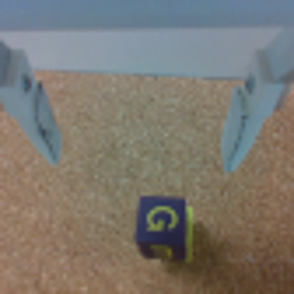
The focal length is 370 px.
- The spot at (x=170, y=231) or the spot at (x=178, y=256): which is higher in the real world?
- The spot at (x=170, y=231)
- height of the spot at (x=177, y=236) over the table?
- 6.7 cm
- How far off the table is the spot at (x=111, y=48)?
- 1.7 cm
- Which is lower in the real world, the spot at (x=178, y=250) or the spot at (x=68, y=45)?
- The spot at (x=68, y=45)
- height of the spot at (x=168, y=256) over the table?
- 4.1 cm
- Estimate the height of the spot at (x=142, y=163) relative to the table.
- 0.0 cm
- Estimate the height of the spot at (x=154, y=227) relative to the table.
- 6.7 cm
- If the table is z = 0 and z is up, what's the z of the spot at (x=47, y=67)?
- 0.0 cm
